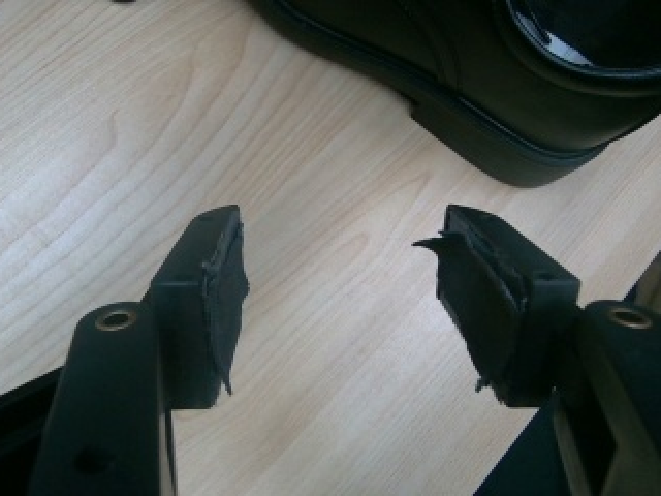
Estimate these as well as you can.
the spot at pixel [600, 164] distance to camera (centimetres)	26.5
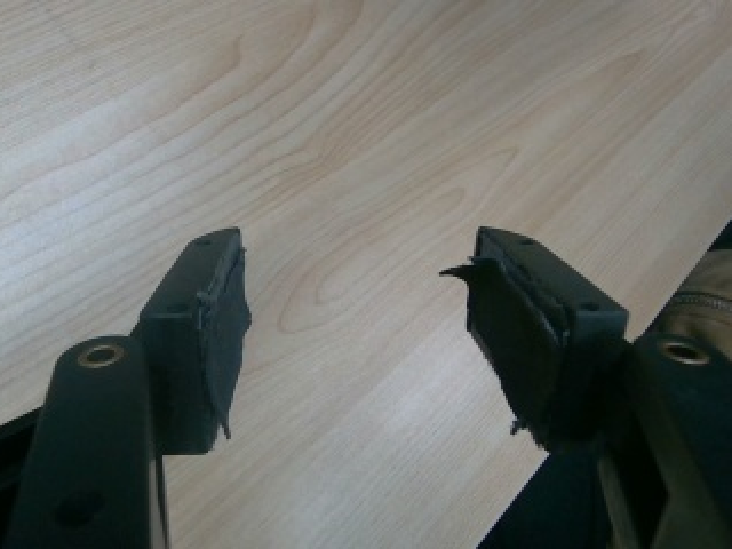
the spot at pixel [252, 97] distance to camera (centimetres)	24.2
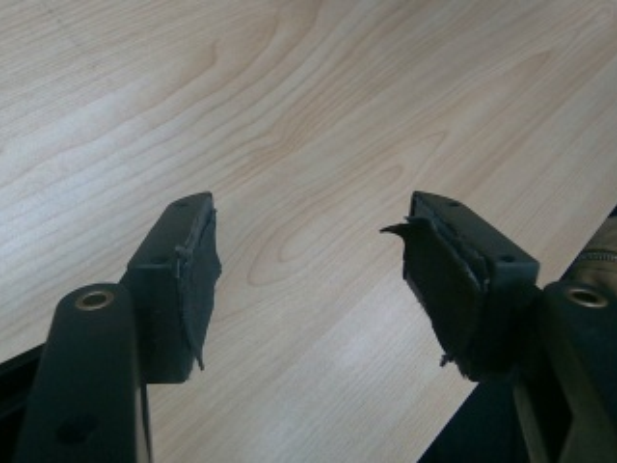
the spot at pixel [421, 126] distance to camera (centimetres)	29.1
